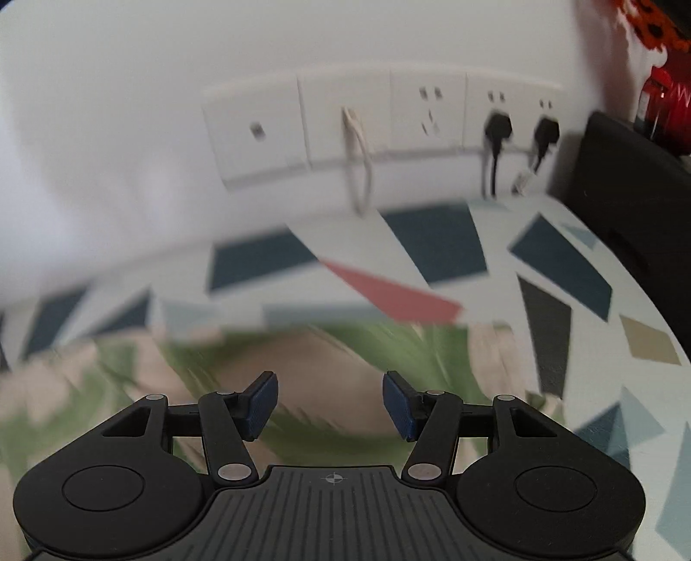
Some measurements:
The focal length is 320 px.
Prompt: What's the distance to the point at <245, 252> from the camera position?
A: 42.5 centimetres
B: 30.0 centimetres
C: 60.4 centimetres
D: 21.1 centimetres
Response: B

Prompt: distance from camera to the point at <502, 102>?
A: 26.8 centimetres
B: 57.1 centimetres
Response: A

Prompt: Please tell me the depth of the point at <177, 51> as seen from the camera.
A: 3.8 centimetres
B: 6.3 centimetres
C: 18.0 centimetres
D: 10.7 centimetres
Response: C

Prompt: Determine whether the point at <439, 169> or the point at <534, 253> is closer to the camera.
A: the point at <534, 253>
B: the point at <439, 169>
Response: A

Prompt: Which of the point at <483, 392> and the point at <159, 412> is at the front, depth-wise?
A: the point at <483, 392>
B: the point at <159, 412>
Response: B

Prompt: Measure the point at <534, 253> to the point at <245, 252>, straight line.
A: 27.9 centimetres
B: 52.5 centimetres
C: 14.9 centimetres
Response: A

